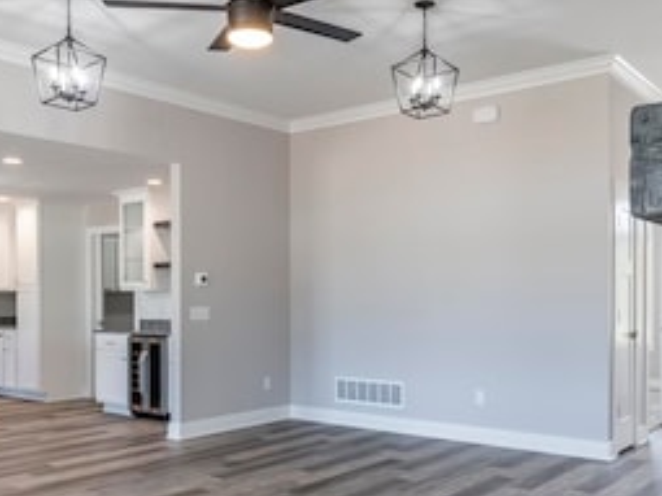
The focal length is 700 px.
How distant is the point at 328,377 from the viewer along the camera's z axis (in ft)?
22.8

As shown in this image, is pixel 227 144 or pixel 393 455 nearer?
pixel 393 455

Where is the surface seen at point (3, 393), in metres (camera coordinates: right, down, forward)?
(-4.42, 2.01, 9.55)

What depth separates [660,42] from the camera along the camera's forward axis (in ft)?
16.5

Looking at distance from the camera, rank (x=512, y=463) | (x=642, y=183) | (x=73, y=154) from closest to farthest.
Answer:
1. (x=642, y=183)
2. (x=512, y=463)
3. (x=73, y=154)

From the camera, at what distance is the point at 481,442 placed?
580 cm

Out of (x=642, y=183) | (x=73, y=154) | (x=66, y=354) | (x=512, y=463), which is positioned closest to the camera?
(x=642, y=183)

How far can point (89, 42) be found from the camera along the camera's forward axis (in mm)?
5116

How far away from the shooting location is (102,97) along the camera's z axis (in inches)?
227

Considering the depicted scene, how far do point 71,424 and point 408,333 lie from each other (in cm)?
361

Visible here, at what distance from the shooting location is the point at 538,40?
197 inches

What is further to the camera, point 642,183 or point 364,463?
point 364,463

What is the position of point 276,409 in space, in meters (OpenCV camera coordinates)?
(-0.54, 1.66, 7.05)

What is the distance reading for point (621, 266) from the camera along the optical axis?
222 inches

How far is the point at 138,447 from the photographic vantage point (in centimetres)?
590

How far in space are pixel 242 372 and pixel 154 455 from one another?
1.40 meters

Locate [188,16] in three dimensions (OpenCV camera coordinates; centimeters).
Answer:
(-90, -144, 462)

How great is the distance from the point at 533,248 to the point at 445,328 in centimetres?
107

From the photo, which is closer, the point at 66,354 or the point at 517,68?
the point at 517,68

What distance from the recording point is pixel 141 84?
235 inches

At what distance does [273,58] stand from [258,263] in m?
2.28

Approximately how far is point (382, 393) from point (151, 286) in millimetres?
3012

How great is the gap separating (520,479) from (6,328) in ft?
26.0
